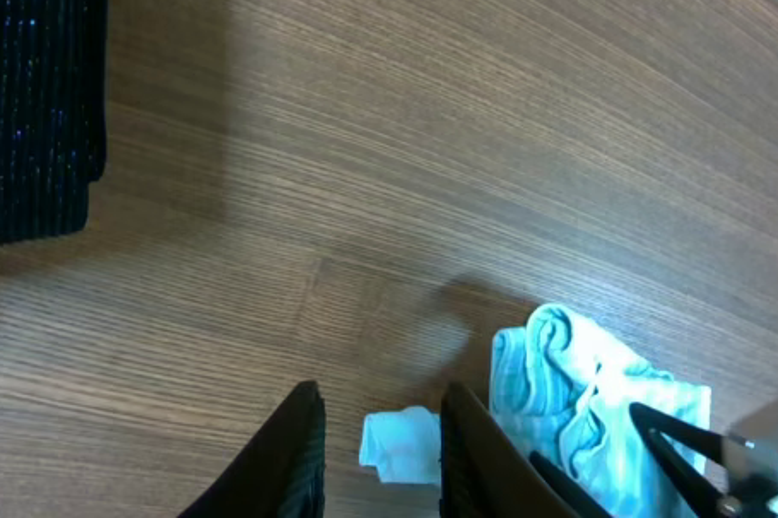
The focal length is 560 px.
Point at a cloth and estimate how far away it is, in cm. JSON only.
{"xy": [399, 447], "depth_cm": 28.4}
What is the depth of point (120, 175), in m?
0.25
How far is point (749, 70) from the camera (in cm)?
40.6
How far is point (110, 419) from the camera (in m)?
0.25
